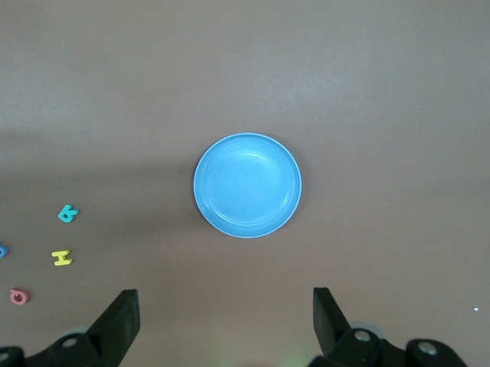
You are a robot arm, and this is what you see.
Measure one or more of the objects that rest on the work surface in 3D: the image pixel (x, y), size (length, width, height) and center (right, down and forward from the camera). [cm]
blue plate: [246, 185]; [19.1, 19.0, 1.7]; [0.5, 0.5, 55.4] cm

